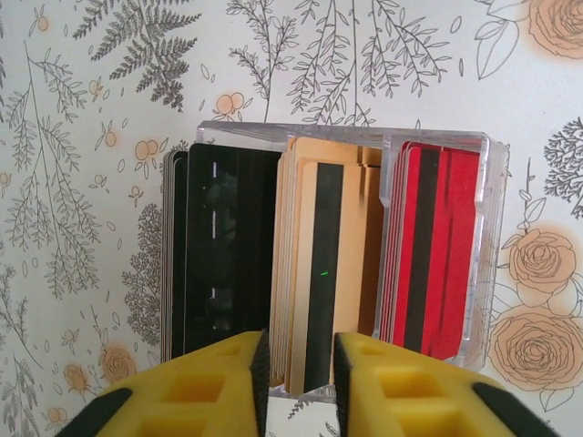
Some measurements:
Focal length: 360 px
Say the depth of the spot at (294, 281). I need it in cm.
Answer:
12.5
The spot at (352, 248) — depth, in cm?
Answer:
13.5
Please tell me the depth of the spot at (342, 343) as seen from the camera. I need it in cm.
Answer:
8.5
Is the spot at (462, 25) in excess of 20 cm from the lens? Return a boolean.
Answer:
false
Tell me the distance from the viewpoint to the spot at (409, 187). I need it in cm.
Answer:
12.4
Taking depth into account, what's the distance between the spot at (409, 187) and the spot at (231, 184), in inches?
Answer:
2.4
